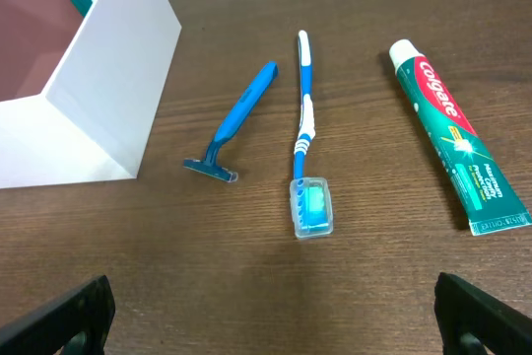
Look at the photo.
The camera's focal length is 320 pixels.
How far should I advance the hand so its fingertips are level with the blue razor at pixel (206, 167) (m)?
About 0.141 meters.
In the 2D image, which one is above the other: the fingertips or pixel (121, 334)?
The fingertips.
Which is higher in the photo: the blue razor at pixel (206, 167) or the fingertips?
The blue razor at pixel (206, 167).
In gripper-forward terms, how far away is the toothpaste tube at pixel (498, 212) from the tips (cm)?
About 7.4 centimeters.
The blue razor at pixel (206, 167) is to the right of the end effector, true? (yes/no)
No.
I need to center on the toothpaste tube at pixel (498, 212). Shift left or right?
Right.
